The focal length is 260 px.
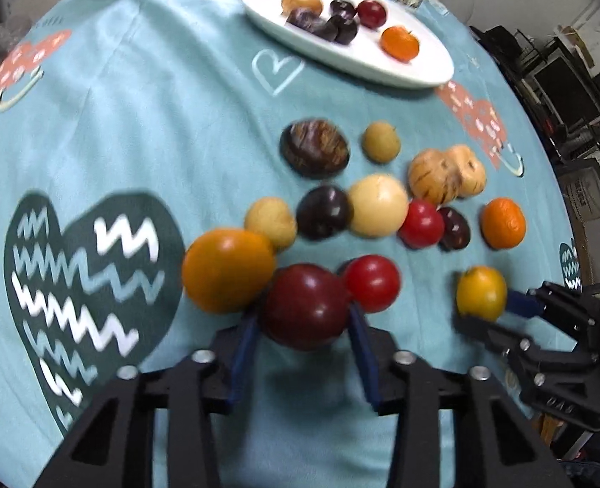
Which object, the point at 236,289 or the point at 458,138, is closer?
the point at 236,289

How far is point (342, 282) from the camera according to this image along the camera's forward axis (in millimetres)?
116

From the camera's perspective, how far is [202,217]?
0.131 metres

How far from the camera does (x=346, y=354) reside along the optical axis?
0.131 metres

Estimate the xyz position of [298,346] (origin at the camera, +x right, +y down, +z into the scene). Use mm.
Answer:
(-1, 44, 106)

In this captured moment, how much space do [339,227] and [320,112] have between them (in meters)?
0.096

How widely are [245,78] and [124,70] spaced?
10.6 cm

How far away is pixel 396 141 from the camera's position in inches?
6.33

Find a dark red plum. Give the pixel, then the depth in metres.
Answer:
(305, 306), 0.100 metres

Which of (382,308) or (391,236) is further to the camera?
(391,236)

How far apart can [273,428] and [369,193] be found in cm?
13.3

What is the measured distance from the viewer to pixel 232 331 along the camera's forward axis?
3.75 inches

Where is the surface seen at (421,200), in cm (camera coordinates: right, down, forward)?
(7.7, -2.7, 15.1)

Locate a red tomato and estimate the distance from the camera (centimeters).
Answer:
(370, 283), 12.2 centimeters

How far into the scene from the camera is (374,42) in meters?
0.220

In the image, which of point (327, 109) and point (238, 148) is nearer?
point (238, 148)

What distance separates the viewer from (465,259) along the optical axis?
0.176 m

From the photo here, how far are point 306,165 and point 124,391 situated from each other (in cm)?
13.7

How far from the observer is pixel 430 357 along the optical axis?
0.144 m
